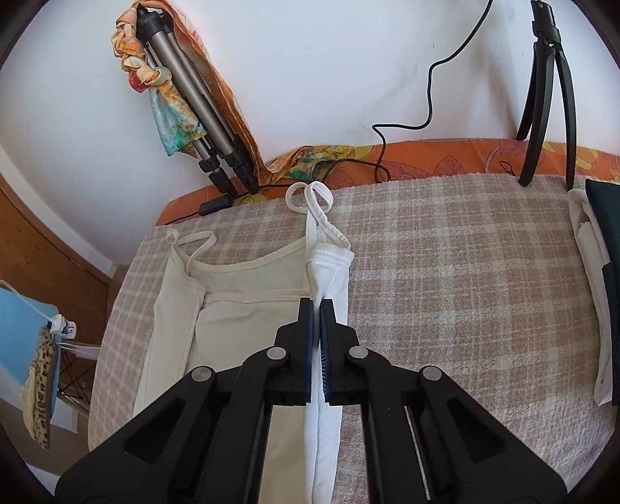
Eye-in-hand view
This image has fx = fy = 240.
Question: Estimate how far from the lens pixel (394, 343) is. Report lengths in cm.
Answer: Pixel (394, 343) sits about 15.2 centimetres away.

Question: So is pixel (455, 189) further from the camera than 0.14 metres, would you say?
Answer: Yes.

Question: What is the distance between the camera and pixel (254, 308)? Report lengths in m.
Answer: 0.217 metres or so.

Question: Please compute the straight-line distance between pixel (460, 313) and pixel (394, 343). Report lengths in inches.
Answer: Estimated: 2.1 inches.

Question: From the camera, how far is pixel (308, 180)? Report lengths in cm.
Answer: It's 29.1 centimetres away.

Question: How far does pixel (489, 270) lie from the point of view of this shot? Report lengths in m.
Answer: 0.149 metres or so.

